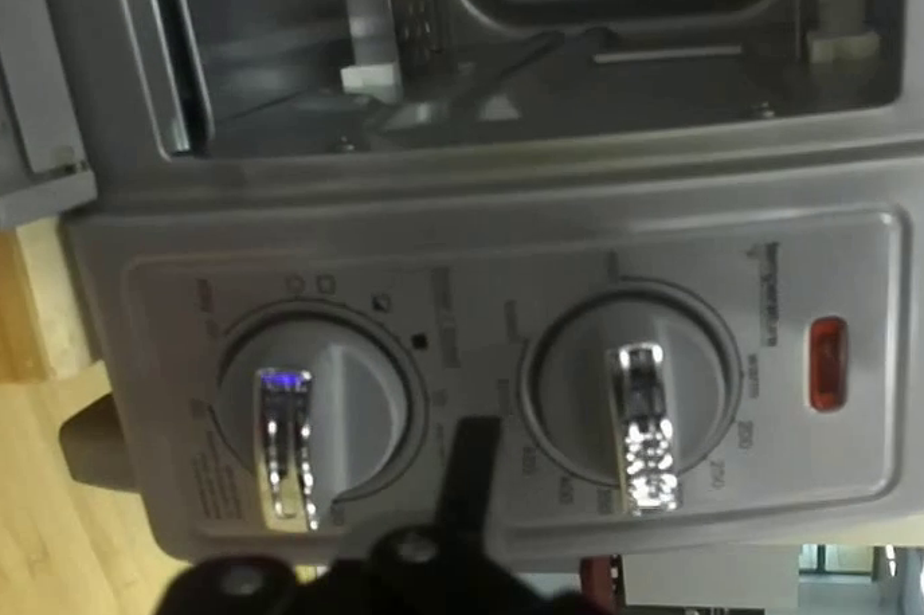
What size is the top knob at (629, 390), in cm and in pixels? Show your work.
Real size: about 4.0 cm
Opposite edges: (577, 474), (689, 297)
Size in the image = sqrt((689 - 577)^2 + (474 - 297)^2) = 209 px
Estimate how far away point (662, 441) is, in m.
0.170
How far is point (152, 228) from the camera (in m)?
0.182
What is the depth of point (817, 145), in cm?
17.3
